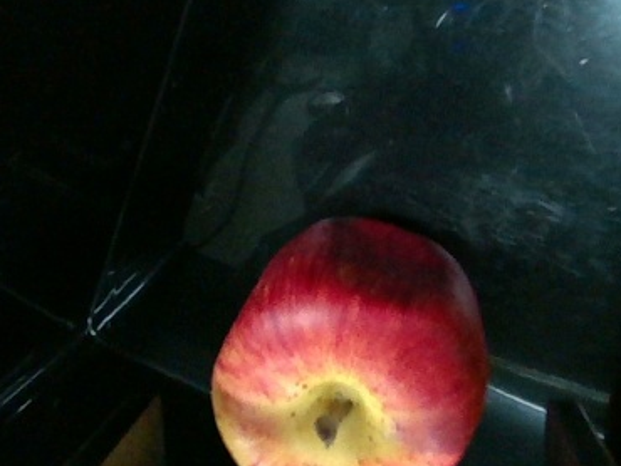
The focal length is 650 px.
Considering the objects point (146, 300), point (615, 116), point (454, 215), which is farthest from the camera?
point (146, 300)

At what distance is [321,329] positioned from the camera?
0.145 metres

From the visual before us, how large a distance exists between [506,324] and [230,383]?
9.2cm

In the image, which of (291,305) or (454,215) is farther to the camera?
(454,215)

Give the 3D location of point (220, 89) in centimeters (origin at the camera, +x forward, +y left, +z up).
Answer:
(19.6, 2.6, 4.3)

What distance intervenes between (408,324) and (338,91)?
0.251 ft

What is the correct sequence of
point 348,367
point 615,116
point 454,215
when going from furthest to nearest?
point 454,215, point 615,116, point 348,367

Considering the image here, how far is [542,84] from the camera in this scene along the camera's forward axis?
0.174 m

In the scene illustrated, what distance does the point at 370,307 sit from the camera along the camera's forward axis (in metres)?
0.147

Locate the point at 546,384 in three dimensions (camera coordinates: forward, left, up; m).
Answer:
(0.206, -0.077, -0.049)

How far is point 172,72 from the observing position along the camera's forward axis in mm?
196

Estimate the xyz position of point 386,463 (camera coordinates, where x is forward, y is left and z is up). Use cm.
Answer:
(15.2, -1.8, -5.3)

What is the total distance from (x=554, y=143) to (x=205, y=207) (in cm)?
10.9

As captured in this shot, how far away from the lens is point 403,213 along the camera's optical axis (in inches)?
7.77

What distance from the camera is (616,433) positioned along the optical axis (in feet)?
0.678

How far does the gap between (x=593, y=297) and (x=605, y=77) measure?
0.068 metres

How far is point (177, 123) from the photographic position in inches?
7.97

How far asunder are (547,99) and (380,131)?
49 millimetres

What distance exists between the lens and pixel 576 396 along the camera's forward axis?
0.206m

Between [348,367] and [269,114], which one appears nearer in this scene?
[348,367]

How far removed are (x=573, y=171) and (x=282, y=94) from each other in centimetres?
8.8

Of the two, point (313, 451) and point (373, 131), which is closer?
point (313, 451)

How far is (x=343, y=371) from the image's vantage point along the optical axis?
14.5 cm
